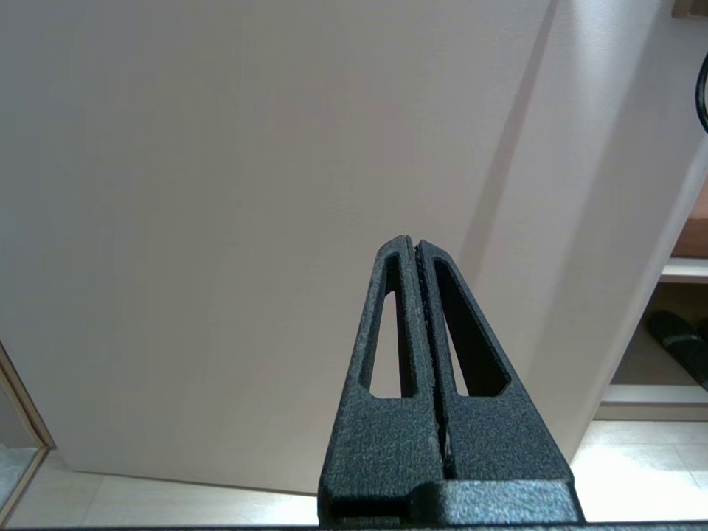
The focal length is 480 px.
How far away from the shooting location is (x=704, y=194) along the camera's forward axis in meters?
0.926

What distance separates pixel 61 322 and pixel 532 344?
692mm

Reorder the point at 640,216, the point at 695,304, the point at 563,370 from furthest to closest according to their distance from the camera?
the point at 695,304
the point at 563,370
the point at 640,216

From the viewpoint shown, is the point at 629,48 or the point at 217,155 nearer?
the point at 629,48

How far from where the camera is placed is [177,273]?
0.652 m

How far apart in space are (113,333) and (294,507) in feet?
1.561

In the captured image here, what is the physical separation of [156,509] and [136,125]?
0.731m

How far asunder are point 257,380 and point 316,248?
27.1 centimetres

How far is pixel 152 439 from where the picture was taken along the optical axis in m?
0.873

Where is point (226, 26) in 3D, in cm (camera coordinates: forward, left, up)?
(47.7, 12.4, 23.4)

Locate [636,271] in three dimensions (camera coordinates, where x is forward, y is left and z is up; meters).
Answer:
(0.580, -0.352, -0.008)

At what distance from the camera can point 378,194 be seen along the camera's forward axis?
559 mm

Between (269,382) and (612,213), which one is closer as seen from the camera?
(612,213)

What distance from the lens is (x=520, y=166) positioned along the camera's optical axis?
1.714ft

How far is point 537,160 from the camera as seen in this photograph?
1.698 ft

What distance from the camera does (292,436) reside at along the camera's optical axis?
82.6cm

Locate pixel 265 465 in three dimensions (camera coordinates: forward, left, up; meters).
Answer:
(0.885, 0.163, -0.370)

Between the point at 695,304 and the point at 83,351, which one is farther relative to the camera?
the point at 695,304

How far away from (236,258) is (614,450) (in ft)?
3.083

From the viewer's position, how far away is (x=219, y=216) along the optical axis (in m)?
0.597

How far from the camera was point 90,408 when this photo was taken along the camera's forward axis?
84.2cm

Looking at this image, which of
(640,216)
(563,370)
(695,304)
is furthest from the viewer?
(695,304)

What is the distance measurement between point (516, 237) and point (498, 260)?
39 mm
